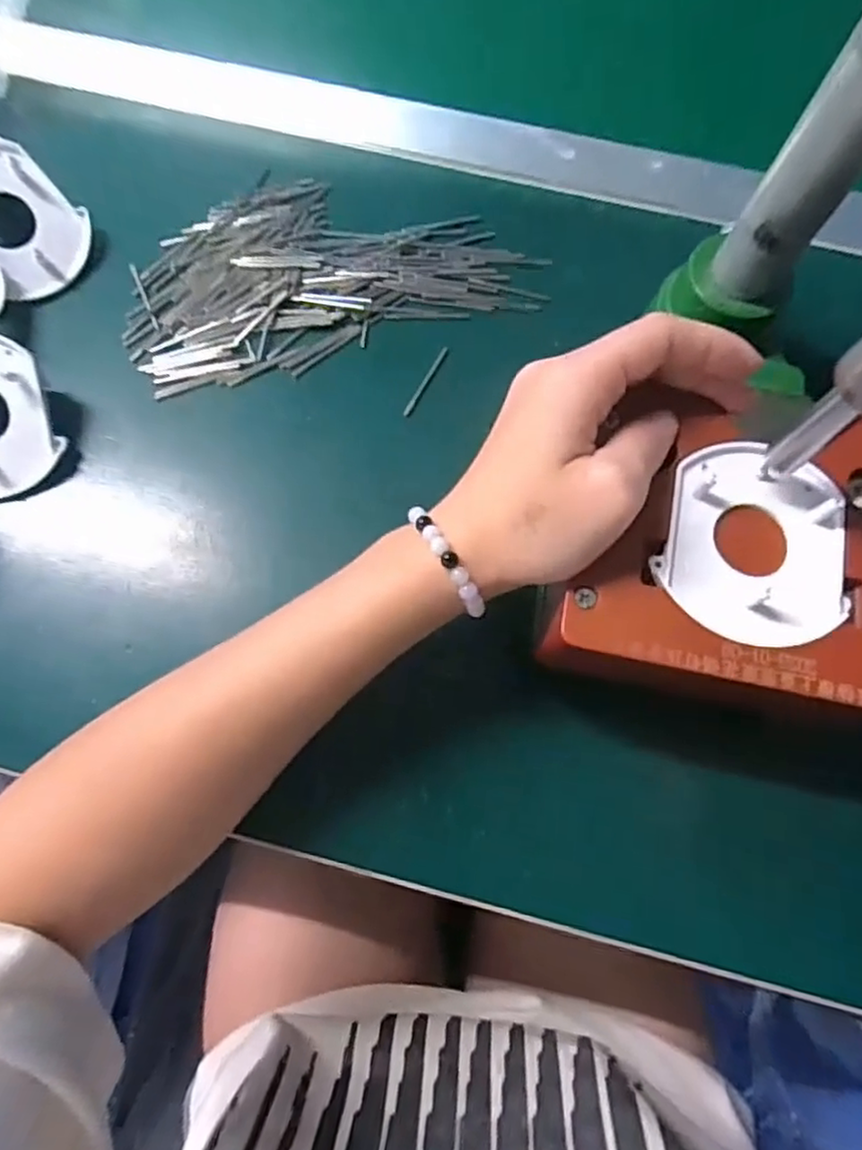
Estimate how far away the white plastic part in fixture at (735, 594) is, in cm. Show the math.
Edges: (750, 441), (750, 646)
True span ≈ 6.9 cm
Span in the image = 646 − 441 = 205 px
Focal length ≈ 650 px
Distance = focal length × true span / span in the image = 650 × 6.9 / 205 = 21.9 cm
